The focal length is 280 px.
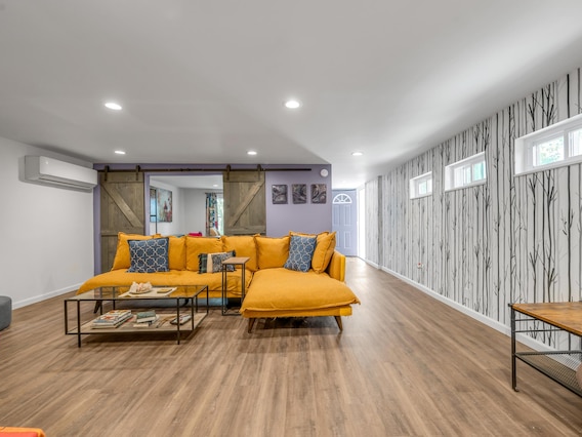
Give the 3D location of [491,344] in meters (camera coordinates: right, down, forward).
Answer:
(1.86, 1.16, 2.52)

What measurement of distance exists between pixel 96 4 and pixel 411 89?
2.26 m

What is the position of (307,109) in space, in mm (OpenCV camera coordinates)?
(180, -1126, 2901)

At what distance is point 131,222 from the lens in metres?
5.54

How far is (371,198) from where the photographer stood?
762 centimetres

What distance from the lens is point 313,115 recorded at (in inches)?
121

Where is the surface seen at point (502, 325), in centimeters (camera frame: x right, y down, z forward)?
(215, 109, 276)

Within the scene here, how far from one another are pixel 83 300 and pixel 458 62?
3.80 meters

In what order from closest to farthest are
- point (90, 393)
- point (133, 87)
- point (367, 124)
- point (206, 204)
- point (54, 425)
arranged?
1. point (54, 425)
2. point (90, 393)
3. point (133, 87)
4. point (367, 124)
5. point (206, 204)

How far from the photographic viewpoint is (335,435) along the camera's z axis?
1.51 metres

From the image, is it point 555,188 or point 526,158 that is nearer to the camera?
point 555,188

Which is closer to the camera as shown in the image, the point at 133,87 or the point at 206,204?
the point at 133,87

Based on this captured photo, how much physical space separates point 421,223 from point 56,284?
6066 millimetres

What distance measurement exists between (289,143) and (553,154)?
3.00m

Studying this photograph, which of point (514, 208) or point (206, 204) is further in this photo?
point (206, 204)

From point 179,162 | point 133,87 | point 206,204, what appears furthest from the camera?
point 206,204

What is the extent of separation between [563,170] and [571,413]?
67.7 inches

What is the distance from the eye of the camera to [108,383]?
2091 millimetres

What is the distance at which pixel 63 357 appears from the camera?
2.50m

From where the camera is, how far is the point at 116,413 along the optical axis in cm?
175

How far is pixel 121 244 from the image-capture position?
4198 mm

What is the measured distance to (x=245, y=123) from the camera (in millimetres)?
3368

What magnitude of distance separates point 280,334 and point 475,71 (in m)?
2.87
